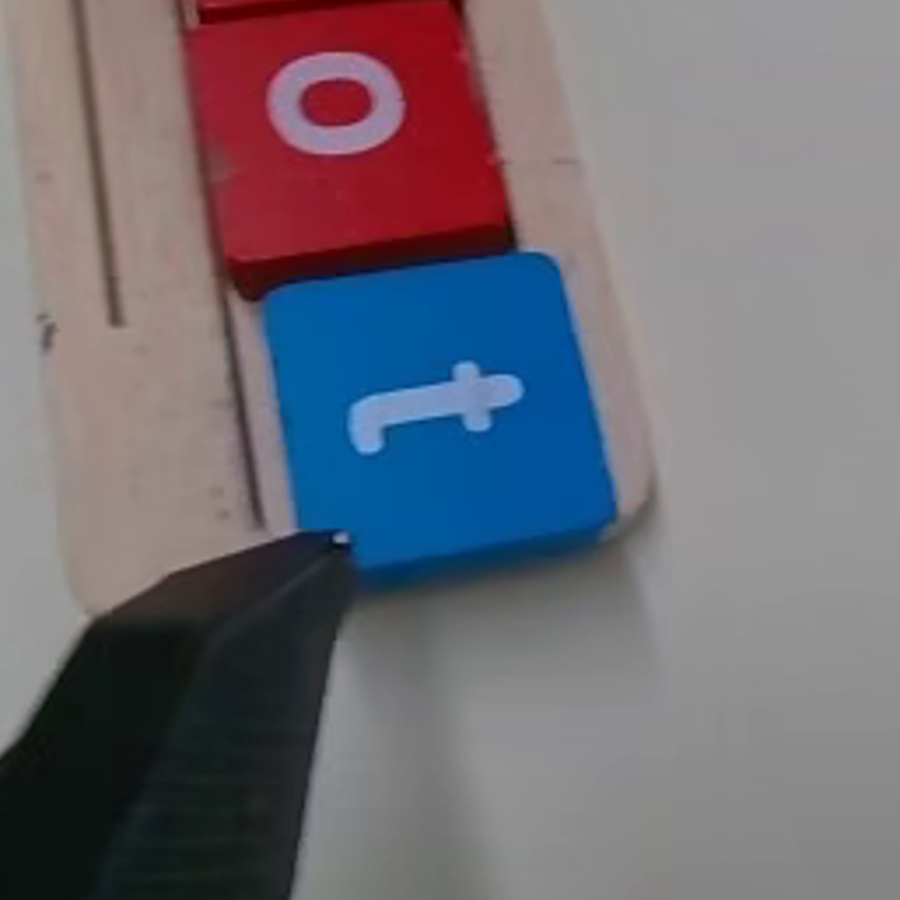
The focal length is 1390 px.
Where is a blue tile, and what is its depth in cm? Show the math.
Pixel: (442, 435)
Endpoints: (288, 443), (585, 388)
Apparent size = sqrt((585 - 288)**2 + (443 - 388)**2) = 302 px
True size ~ 3.2 cm
Depth = focal length * true size / apparent size = 1390 * 3.2 / 302 = 14.7 cm
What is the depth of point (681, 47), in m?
0.180
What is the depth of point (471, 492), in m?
0.145
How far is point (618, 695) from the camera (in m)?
0.151
